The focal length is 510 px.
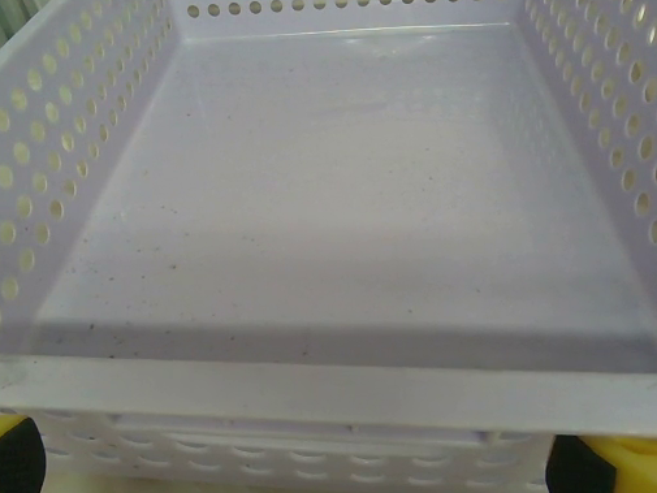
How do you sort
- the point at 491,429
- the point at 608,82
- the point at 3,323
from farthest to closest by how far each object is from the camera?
1. the point at 608,82
2. the point at 3,323
3. the point at 491,429

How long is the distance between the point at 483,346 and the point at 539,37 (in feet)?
0.70

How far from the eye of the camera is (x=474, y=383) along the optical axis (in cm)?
8.7

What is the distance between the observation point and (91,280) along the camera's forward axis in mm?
211

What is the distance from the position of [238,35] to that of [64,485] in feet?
1.01

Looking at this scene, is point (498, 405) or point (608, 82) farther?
point (608, 82)

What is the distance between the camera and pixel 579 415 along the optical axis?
0.08 meters

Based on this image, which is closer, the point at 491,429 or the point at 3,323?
the point at 491,429

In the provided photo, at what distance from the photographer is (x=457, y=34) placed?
0.35 meters

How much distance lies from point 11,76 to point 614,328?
243 millimetres

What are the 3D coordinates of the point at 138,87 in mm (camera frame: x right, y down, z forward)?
(-113, -95, 298)

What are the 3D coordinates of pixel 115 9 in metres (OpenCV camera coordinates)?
(-0.117, -0.130, 0.274)

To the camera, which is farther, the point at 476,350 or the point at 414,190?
the point at 414,190

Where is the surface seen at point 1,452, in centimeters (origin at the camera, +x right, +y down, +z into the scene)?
(-5.4, 3.4, 7.9)

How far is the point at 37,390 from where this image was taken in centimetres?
9.0

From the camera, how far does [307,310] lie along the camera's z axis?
196mm

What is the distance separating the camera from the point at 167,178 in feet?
0.84

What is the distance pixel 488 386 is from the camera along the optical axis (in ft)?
0.28

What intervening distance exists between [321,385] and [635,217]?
0.555 ft

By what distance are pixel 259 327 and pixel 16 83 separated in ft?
0.45

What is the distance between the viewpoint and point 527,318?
0.621 ft

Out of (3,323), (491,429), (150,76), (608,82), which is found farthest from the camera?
(150,76)

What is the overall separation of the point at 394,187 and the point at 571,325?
0.10 meters
